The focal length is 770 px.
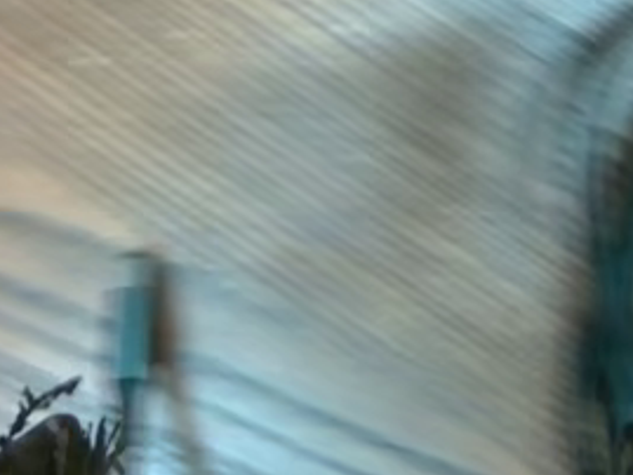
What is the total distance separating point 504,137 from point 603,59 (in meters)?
0.027

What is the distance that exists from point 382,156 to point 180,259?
55mm

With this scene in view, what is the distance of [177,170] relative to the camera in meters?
0.182

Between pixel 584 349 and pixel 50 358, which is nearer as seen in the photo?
pixel 584 349

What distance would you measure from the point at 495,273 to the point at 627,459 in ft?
0.286

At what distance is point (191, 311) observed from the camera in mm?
187

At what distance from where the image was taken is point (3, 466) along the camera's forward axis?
0.263 ft

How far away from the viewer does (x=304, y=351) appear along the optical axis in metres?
0.184

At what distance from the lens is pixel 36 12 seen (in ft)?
0.598

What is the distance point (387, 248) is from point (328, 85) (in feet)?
0.130

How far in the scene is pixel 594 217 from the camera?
167 millimetres

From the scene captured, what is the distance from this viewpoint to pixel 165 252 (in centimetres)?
18.6

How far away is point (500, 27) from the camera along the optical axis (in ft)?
0.537

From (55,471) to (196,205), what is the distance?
0.346ft

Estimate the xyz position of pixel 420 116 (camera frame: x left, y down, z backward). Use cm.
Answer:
(-2.4, -2.7, -17.0)

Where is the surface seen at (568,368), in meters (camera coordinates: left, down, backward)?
(-0.058, 0.030, -0.173)

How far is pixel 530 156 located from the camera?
0.167 meters

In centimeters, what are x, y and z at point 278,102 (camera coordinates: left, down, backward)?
(0.8, -3.1, -17.5)

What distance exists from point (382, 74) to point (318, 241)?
4.1 cm
